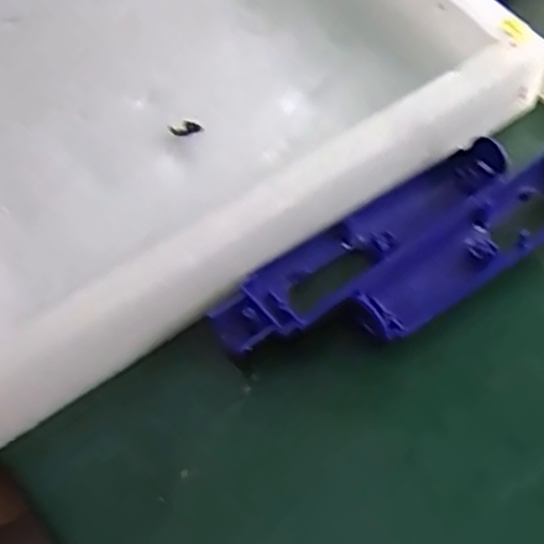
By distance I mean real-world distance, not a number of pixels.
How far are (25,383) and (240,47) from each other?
23.5 cm

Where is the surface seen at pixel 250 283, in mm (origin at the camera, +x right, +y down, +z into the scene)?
(-10, 6, 354)

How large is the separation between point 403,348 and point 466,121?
131 mm

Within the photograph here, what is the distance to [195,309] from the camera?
1.157 feet

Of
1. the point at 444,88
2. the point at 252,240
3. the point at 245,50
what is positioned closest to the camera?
the point at 252,240

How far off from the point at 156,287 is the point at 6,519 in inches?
5.24

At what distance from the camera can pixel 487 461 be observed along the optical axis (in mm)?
312

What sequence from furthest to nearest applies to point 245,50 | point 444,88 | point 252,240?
point 245,50 > point 444,88 > point 252,240

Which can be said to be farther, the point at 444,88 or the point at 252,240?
the point at 444,88

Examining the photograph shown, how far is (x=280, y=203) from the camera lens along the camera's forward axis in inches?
13.61

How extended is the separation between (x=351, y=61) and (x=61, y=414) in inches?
9.66

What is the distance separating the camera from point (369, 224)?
378 mm

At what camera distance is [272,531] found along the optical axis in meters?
0.295

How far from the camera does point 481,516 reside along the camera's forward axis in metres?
0.302

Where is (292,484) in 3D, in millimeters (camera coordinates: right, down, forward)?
(9, 90, 307)

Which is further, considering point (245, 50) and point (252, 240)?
point (245, 50)

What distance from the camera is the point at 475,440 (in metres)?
0.316

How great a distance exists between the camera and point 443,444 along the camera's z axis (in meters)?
0.315

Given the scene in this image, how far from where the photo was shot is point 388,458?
0.311 meters

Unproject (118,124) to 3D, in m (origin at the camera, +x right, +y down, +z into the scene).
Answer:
(-0.084, -0.080, 0.417)

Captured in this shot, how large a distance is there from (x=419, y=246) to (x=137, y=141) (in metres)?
0.164

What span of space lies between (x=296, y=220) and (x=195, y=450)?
118mm
